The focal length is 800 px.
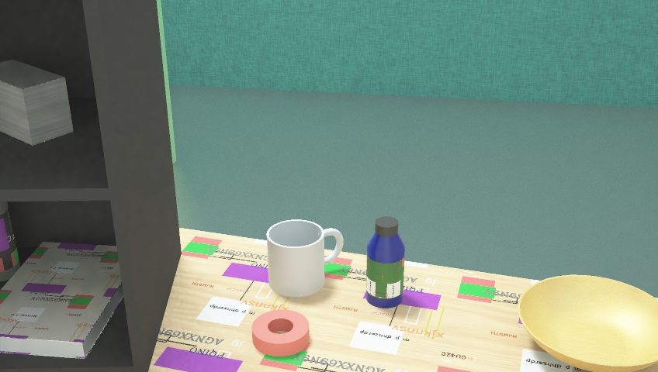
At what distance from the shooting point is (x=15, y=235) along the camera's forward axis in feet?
3.82

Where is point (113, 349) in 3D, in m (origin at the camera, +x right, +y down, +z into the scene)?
(-0.257, 0.196, 0.956)

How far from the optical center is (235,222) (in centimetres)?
293.3

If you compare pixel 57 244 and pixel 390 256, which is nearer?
pixel 390 256

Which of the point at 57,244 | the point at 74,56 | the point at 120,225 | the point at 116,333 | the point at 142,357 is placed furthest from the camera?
the point at 57,244

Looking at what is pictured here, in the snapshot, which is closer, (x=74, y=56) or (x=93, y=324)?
(x=93, y=324)

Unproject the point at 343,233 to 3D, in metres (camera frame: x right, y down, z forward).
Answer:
(0.051, 0.170, 2.857)

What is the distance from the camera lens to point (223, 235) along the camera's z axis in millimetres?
1230

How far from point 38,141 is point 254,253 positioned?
1.219 feet

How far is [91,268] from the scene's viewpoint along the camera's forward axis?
1076 mm

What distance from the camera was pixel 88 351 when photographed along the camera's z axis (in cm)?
95.1

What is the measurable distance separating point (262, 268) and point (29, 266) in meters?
0.32

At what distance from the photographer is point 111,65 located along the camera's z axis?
2.585ft

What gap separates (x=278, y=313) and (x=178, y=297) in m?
0.15

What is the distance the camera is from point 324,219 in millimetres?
2952

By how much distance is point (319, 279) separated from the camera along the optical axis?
1.09 metres

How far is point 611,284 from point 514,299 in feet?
0.41
